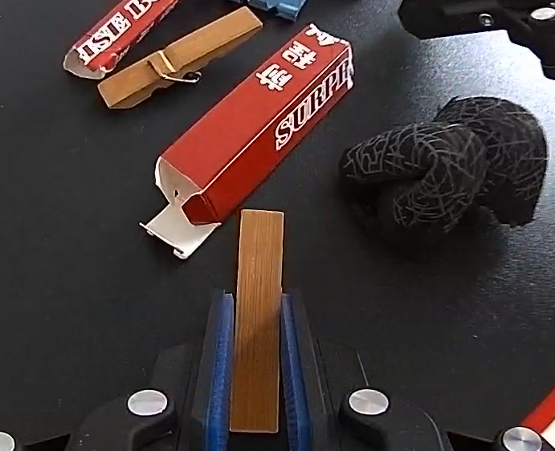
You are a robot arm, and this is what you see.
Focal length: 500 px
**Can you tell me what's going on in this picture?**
A gripper with blue-lined jaws is around a wooden piece on a dark surface, with red boxes, a wooden clothespin and a bundle of black patterned fabric nearby.

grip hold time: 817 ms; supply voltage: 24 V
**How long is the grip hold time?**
The grip hold time is 817 ms.

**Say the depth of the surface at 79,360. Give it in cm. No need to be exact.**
12

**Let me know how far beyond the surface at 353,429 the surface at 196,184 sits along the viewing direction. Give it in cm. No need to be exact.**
6

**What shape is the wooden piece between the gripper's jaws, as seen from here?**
A long, narrow rectangle

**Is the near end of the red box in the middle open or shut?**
It is open, with a flap sticking out.

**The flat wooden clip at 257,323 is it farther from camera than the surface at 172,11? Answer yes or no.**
no

